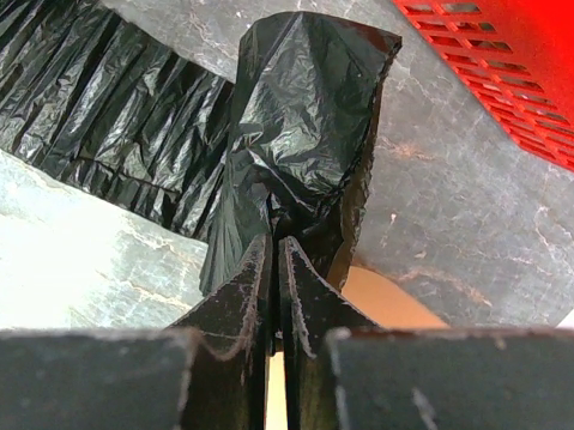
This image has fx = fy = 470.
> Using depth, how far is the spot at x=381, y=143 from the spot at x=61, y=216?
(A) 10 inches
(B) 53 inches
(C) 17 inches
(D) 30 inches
(A) 10 inches
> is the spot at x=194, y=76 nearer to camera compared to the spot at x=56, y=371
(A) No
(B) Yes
(A) No
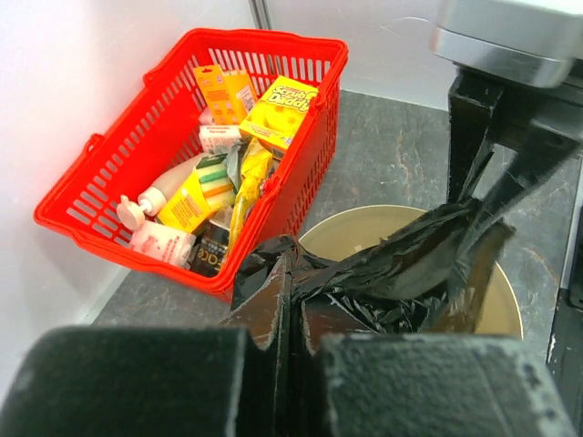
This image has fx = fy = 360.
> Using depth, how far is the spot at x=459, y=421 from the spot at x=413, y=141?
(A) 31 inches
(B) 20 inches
(A) 31 inches
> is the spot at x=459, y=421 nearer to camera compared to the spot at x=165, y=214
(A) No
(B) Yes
(B) Yes
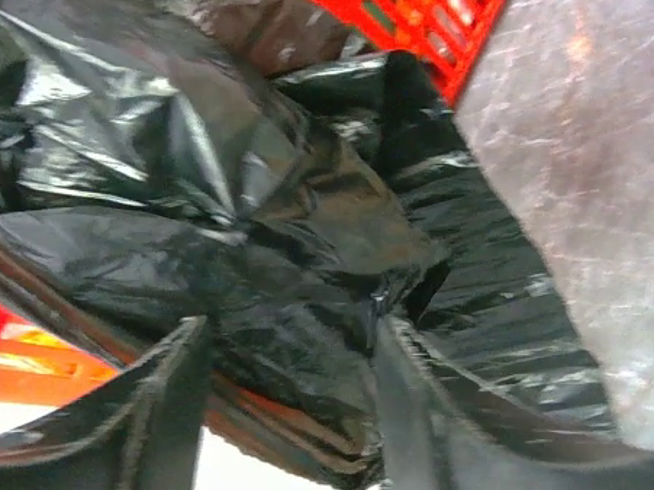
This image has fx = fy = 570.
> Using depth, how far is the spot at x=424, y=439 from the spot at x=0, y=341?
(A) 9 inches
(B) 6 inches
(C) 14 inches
(A) 9 inches
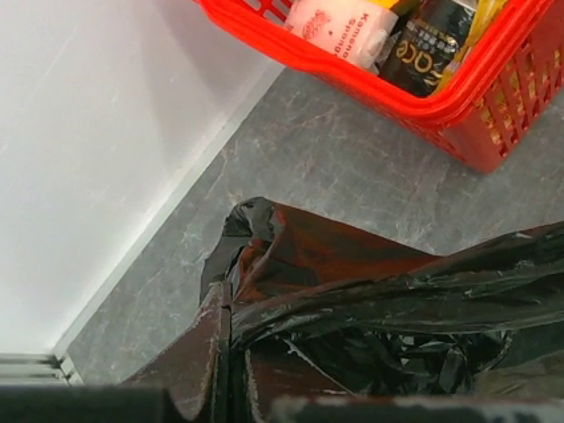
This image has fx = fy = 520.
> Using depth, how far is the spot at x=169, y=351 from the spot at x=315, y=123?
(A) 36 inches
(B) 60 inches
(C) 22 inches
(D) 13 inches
(C) 22 inches
